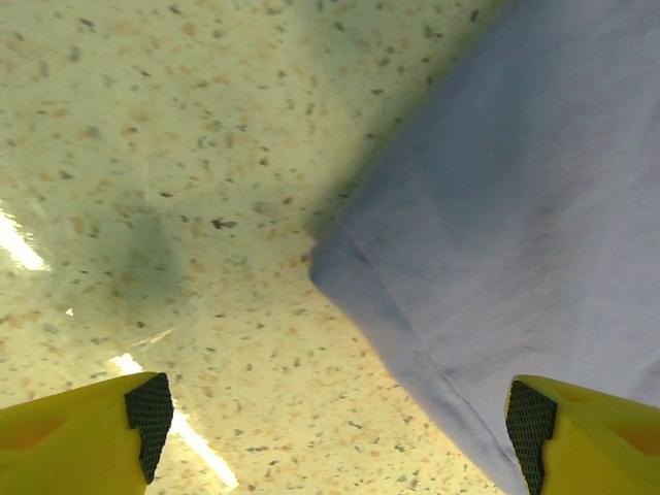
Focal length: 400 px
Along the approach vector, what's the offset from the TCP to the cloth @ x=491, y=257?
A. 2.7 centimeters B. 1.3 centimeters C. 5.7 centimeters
C.
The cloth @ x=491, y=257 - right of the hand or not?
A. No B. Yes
B.
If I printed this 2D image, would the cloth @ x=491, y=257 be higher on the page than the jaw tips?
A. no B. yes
B.
